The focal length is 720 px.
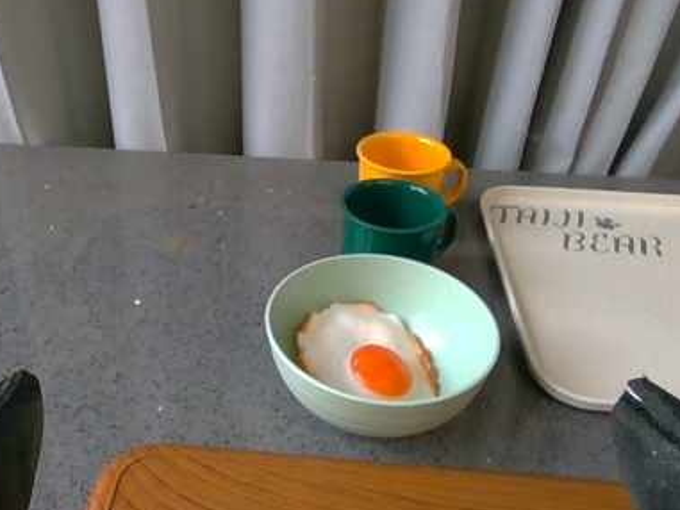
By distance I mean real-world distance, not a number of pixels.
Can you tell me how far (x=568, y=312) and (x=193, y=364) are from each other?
26.4 cm

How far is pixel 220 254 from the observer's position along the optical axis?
1.793ft

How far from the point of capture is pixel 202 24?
0.651m

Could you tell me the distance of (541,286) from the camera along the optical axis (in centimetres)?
54.5

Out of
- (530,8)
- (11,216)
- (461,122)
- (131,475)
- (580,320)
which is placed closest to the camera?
(131,475)

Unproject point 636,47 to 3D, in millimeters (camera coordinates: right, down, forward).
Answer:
(253, -179, 641)

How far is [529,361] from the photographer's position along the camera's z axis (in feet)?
1.501

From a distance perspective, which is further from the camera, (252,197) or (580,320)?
(252,197)

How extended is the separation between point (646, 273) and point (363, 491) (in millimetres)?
322

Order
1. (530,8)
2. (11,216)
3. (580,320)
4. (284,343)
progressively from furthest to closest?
(530,8)
(11,216)
(580,320)
(284,343)

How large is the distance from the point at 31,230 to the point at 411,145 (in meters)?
0.328

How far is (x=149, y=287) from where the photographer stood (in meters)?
0.504

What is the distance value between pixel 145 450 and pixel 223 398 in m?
0.064

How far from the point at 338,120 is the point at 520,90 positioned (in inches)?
6.64

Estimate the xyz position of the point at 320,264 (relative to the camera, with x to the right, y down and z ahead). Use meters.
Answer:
(-0.013, 0.006, 0.448)

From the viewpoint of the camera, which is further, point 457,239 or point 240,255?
point 457,239

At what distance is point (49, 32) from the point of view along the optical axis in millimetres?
640

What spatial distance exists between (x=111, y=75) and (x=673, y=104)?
1.704 ft

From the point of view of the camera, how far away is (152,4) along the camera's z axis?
1.943 ft

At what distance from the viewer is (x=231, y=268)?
1.743 ft

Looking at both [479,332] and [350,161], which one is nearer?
[479,332]

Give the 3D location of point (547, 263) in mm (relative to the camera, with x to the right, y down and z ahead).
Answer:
(159, 6, 574)

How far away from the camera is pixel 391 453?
1.294 feet
